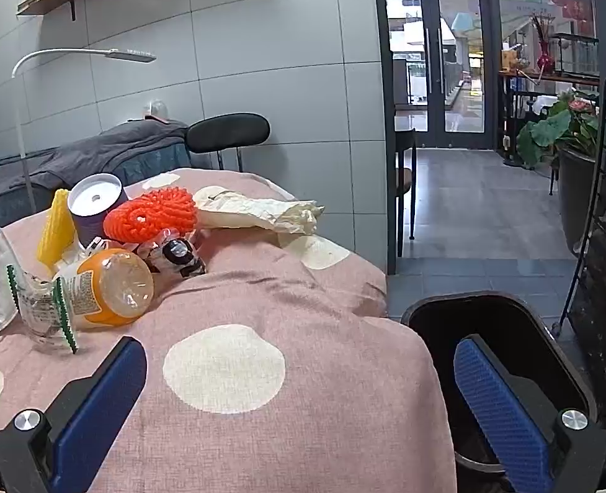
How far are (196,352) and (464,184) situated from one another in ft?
10.578

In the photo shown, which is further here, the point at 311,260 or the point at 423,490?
the point at 311,260

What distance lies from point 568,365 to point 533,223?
7.261ft

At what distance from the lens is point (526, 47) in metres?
3.336

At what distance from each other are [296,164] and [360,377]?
1332mm

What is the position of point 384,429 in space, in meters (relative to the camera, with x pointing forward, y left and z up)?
(0.193, -0.046, -0.103)

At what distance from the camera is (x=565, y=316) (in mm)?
1107

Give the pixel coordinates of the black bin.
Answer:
[479,329]

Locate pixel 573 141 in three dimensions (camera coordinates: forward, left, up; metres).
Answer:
(1.709, -1.536, 0.583)

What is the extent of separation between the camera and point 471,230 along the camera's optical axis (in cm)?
222.9

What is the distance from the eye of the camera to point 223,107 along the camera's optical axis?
1.442m

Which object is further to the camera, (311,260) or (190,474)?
(311,260)

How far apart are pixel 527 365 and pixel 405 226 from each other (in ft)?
6.202

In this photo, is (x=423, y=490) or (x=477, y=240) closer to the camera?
(x=423, y=490)

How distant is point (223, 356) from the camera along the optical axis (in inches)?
8.17

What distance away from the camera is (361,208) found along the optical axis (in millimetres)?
1510

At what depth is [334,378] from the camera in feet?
0.688

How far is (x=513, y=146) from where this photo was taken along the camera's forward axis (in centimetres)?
360.9
